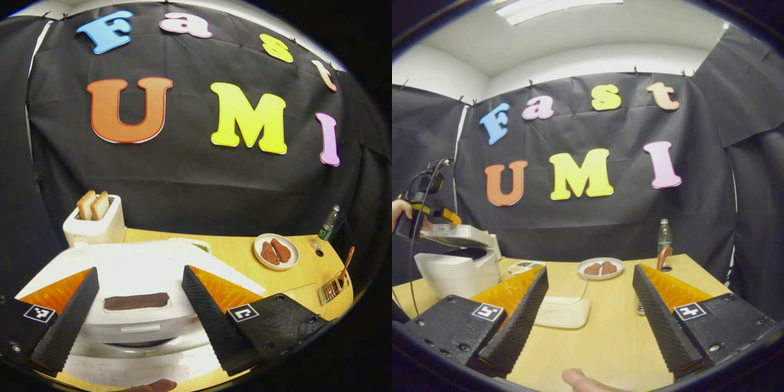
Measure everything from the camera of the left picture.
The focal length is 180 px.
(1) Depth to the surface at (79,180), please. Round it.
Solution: 21 inches
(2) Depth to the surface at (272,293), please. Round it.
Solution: 16 inches
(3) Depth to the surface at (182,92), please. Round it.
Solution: 21 inches
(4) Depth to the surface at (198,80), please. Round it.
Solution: 20 inches
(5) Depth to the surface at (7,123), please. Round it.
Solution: 11 inches
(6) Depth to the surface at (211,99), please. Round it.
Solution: 22 inches
